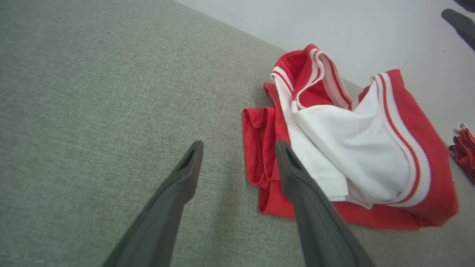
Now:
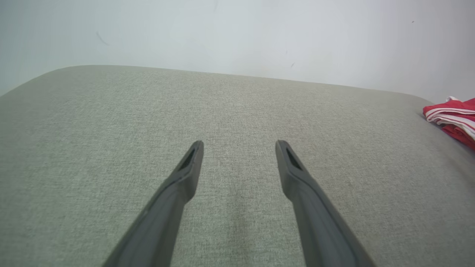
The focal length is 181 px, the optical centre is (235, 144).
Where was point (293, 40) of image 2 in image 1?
[329, 32]
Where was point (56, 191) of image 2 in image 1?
[104, 70]
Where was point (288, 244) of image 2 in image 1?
hidden
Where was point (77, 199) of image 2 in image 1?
[124, 83]
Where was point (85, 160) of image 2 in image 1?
[133, 56]
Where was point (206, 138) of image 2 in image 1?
[243, 78]
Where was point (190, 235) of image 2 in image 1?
[221, 143]
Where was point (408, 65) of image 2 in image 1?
[421, 94]
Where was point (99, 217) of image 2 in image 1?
[143, 104]
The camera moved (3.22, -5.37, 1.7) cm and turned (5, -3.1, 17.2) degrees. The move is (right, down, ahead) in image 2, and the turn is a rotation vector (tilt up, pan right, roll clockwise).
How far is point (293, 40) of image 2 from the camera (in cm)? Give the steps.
In image 1: (329, 32)
Lens distortion: too large to triangulate
Estimated depth: about 50.0 cm
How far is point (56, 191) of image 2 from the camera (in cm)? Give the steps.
In image 1: (104, 70)
Lens distortion: too large to triangulate
Estimated depth: about 14.2 cm
